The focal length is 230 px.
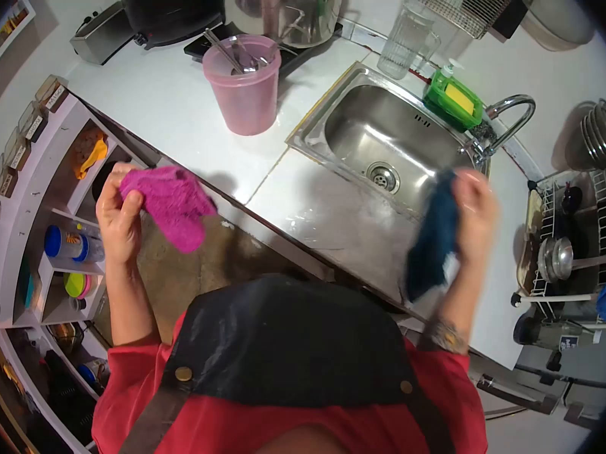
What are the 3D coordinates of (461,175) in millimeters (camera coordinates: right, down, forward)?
(175, -57, 210)

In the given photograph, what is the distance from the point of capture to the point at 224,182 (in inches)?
16.10

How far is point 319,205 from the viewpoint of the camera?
0.409 metres

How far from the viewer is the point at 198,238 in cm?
27.6

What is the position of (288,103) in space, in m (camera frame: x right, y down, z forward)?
(-0.029, -0.265, 0.451)

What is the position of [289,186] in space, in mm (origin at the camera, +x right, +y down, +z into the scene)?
(-24, -73, 415)

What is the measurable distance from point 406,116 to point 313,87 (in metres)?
0.276

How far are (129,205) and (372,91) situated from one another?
21.90 inches

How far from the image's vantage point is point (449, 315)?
259mm

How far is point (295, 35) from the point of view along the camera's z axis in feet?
1.376

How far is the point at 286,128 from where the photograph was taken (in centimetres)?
44.2

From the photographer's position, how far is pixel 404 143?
2.106 feet

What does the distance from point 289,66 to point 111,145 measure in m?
0.954

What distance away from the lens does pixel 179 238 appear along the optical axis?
0.260 meters

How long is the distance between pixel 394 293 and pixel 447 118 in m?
0.471

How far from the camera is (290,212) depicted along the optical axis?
40.5 cm

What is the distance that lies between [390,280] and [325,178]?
22.5 centimetres
